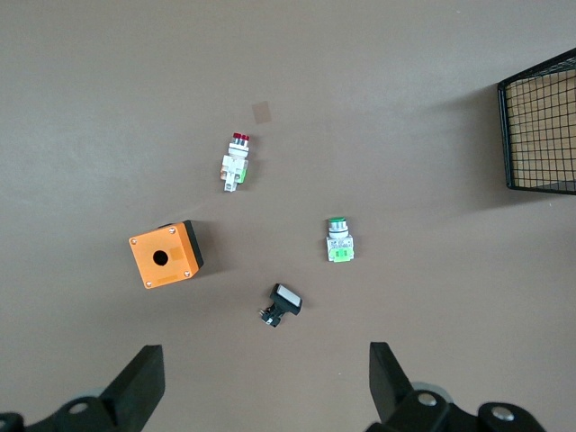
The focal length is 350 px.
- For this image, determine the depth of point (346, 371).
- 57.0 centimeters.
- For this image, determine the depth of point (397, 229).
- 53.2 centimeters.
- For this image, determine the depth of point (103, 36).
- 49.8 centimeters.
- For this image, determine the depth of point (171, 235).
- 47.2 centimeters.
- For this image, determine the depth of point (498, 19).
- 48.4 centimeters.
